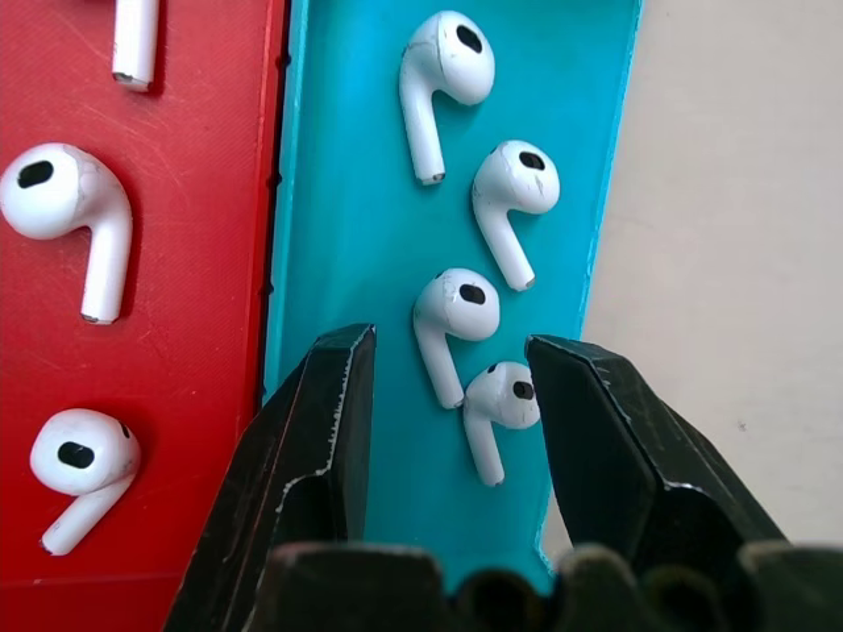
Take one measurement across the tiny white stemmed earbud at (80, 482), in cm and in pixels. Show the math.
Actual span ≈ 1.9 cm
Opposite edges: (35, 441), (109, 509)
Span in pixels = √((109 - 35)² + (509 - 441)²) = 100 px
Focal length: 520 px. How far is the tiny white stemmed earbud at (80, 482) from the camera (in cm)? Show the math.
Depth = focal length · actual span / span in pixels = 520 · 1.9 / 100 = 9.9 cm
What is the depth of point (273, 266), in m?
0.10
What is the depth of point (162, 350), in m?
0.10
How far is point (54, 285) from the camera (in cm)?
9.3
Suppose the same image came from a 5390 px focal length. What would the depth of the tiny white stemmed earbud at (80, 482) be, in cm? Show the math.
Depth = focal length · actual span / span in pixels = 5390 · 1.9 / 100 = 102.4 cm
